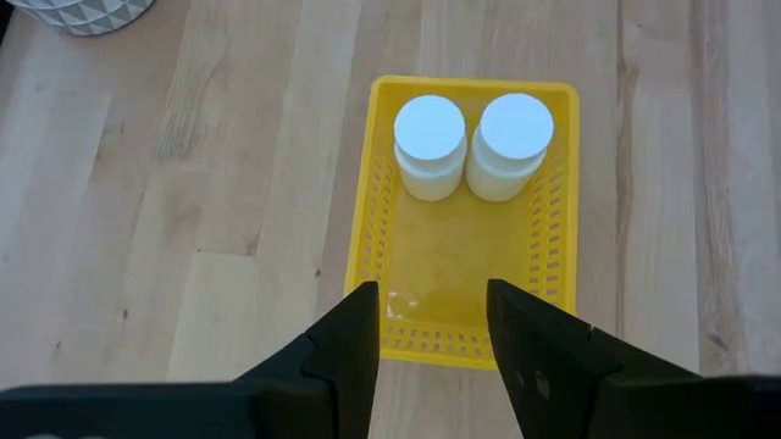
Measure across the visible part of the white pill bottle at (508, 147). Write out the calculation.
True span ≈ 3.6 cm
Opposite edges: (475, 132), (540, 162)
Span in the image = √((540 − 475)² + (162 − 132)²) = 72 px
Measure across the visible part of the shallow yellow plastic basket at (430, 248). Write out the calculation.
True span ≈ 15.0 cm
Opposite edges: (457, 365), (469, 80)
Span in the image = √((469 − 457)² + (365 − 80)²) = 285 px
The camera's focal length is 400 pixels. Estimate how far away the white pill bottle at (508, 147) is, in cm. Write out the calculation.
Depth = focal length × true span / span in the image = 400 × 3.6 / 72 = 20.0 cm
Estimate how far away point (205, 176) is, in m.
0.285
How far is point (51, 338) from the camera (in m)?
0.270
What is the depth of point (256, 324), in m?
0.259
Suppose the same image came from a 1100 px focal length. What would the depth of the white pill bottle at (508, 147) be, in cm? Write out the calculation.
Depth = focal length × true span / span in the image = 1100 × 3.6 / 72 = 55.0 cm
